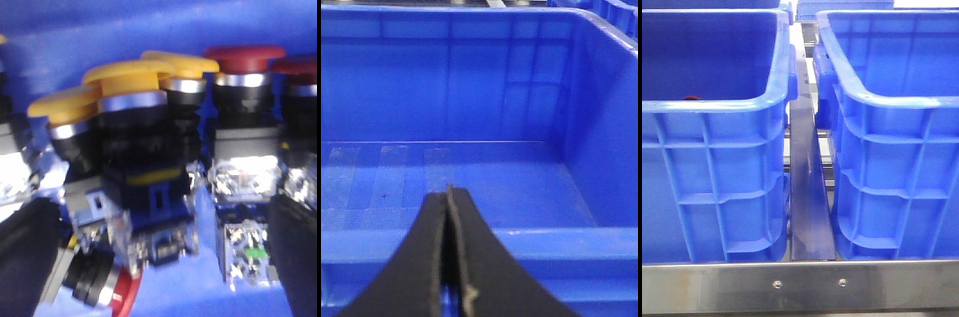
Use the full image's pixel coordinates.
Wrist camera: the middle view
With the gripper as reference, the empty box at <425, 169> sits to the left.
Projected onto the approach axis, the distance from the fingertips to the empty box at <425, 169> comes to 27.4 cm.
